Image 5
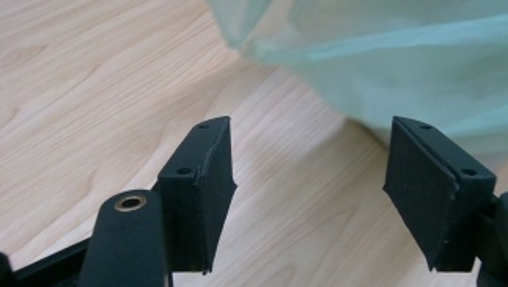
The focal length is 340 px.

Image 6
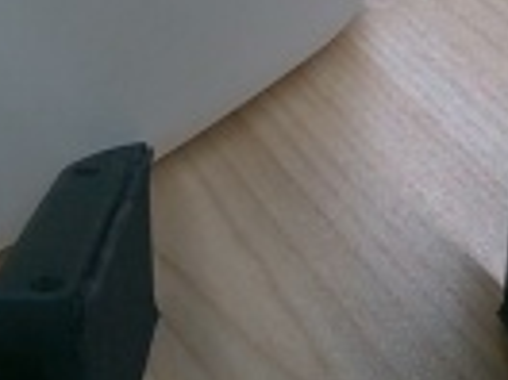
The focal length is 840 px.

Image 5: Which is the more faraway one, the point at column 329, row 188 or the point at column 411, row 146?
the point at column 329, row 188
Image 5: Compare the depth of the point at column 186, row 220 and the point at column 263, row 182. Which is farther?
the point at column 263, row 182
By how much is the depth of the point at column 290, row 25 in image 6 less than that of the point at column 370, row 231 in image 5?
8.7 cm
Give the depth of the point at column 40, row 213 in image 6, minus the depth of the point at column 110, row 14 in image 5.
-26.1 cm
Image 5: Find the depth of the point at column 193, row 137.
9.9 cm
